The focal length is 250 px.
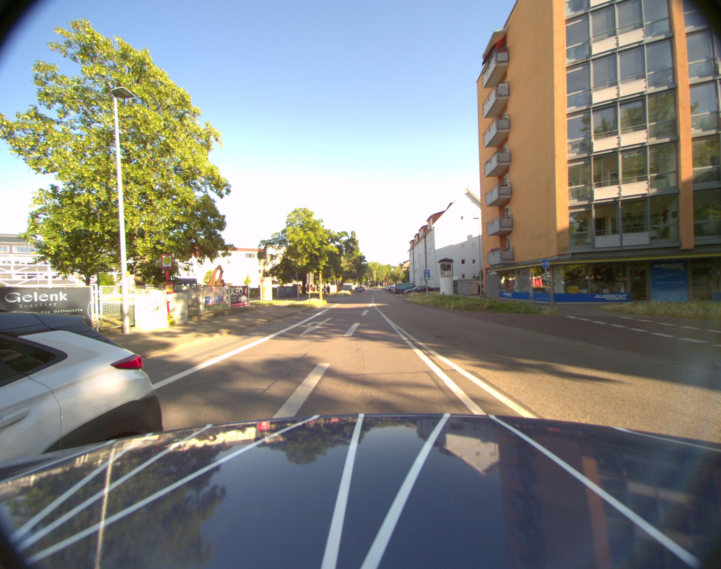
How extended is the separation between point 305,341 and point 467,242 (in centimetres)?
4530

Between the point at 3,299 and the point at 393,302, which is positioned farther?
the point at 393,302

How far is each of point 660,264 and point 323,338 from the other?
19584 millimetres

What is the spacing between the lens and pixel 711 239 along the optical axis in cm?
1282

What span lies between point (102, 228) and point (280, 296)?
2512 cm

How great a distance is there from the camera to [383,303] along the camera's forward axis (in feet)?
77.2

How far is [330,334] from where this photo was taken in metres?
9.25

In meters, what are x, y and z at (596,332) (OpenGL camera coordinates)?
(7.85, -1.52, -8.49)

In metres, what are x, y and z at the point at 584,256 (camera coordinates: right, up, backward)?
(13.16, 1.80, -14.96)

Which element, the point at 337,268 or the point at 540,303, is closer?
the point at 540,303

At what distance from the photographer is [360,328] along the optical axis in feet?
33.7

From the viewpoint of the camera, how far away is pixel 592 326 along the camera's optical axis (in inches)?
377

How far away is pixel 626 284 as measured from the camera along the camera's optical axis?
15.0 meters

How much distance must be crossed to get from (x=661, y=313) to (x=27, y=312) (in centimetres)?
2232

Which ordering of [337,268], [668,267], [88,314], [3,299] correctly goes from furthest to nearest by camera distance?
[337,268] > [668,267] > [88,314] > [3,299]

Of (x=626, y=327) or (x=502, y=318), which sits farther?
(x=502, y=318)

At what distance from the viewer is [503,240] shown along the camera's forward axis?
23.3 m

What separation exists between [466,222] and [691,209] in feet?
111

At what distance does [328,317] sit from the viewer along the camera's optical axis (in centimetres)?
1472

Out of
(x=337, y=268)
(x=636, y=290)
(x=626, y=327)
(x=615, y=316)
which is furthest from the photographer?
(x=337, y=268)

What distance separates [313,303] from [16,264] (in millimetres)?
90003

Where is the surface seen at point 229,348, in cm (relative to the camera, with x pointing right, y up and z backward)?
(-401, -186, -769)

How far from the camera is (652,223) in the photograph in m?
15.1
